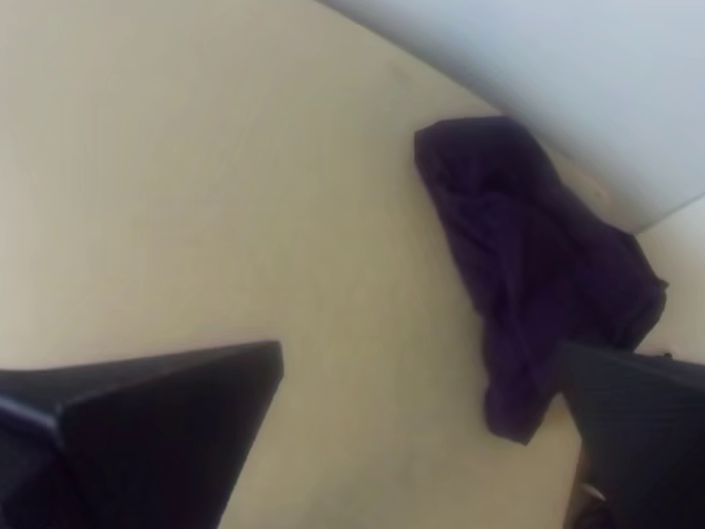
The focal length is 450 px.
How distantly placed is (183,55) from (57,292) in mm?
241

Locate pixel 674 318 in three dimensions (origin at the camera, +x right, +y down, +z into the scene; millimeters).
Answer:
(669, 126, 762)

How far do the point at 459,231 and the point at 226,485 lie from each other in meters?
0.328

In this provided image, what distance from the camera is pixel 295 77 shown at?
405 millimetres

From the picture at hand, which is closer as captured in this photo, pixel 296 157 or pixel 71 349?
pixel 71 349

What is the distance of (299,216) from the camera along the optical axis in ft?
1.174

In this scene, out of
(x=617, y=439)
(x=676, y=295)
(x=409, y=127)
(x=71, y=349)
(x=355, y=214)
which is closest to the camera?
(x=617, y=439)

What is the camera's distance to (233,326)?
31.3 cm

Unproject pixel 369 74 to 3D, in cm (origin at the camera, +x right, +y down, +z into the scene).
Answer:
(1.3, -19.7, 43.8)

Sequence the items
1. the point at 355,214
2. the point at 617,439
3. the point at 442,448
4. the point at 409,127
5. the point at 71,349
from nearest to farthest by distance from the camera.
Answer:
the point at 617,439
the point at 71,349
the point at 442,448
the point at 355,214
the point at 409,127

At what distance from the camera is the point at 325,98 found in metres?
0.407

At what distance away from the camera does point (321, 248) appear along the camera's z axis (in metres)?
0.355

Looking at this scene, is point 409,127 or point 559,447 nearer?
point 559,447

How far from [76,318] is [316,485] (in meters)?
0.205

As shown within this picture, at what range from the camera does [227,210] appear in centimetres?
33.9

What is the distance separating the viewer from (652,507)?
5.7 centimetres

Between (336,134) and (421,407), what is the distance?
0.812ft

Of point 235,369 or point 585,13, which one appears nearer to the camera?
point 235,369

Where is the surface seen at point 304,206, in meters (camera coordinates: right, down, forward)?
(-0.040, -0.047, 0.363)

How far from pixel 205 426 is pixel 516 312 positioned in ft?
0.972

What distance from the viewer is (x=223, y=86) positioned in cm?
37.4

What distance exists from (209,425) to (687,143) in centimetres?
80.8

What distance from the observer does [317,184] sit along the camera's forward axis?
1.223ft
